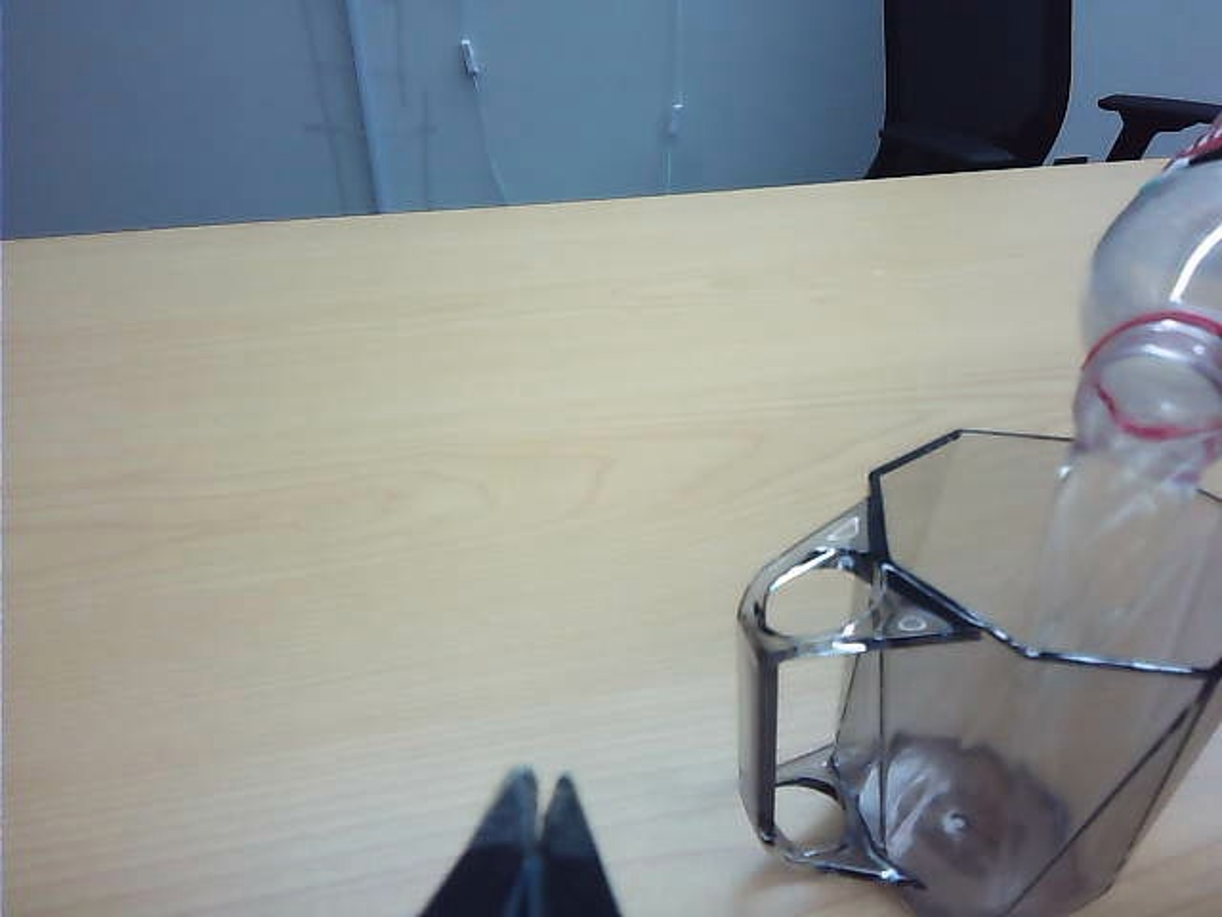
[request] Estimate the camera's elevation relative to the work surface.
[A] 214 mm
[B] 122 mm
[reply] A
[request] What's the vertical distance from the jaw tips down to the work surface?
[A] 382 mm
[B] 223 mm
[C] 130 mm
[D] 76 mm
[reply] C
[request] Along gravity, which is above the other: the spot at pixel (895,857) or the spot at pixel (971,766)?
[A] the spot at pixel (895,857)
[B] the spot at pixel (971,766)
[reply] B
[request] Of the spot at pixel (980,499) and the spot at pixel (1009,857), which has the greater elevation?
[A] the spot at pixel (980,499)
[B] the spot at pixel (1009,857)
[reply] A
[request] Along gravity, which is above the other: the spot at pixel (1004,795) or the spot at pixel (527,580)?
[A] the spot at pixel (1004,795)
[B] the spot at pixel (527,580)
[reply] A
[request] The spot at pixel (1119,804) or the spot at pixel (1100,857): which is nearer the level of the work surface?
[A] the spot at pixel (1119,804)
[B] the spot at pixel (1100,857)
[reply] B
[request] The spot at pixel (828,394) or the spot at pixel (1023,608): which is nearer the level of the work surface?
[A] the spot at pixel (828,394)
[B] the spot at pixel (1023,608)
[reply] A
